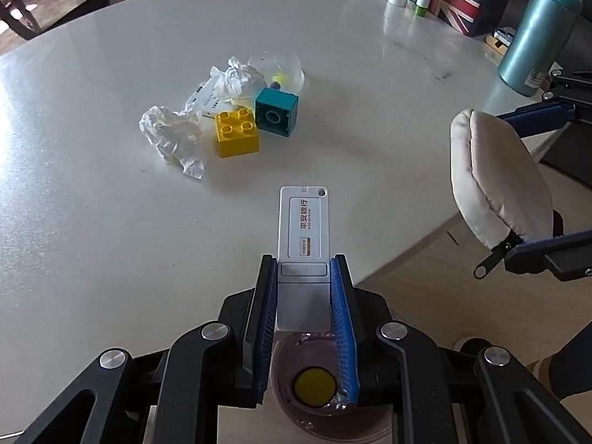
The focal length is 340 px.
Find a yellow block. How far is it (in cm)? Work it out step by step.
Position in the image: (236, 129)
Edge pixels: (216, 135), (256, 128)
Size in pixels = √((256 - 216)² + (135 - 128)²) = 41 px
Physical size ≈ 3.1 cm
Distance = focal length · physical size / size in pixels = 340 · 3.1 / 41 = 25.7 cm
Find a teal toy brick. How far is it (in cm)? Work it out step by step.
Position in the image: (276, 106)
Edge pixels: (269, 132), (281, 91)
Size in pixels = √((281 - 269)² + (132 - 91)²) = 43 px
Physical size ≈ 3.6 cm
Distance = focal length · physical size / size in pixels = 340 · 3.6 / 43 = 28.5 cm
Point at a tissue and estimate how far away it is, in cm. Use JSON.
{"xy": [173, 132], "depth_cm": 23.5}
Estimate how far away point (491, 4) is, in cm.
40.5
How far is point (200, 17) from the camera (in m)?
0.398
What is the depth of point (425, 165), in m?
0.278
